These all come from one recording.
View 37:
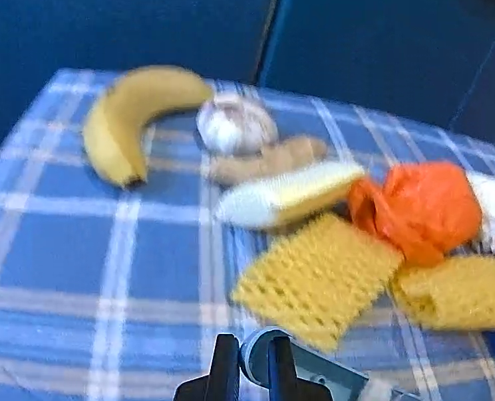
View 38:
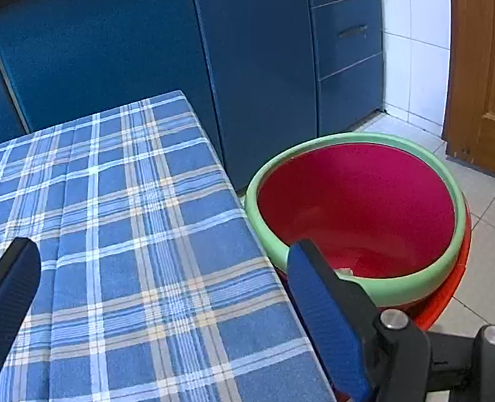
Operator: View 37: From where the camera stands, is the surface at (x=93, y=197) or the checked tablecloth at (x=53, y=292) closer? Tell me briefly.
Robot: Closer: the checked tablecloth at (x=53, y=292)
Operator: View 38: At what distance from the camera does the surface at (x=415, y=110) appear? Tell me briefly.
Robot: Roughly 1387 mm.
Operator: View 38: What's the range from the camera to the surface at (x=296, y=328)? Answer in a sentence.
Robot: It's 270 mm away.
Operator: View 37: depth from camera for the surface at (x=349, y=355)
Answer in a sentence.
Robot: The depth is 182 mm.
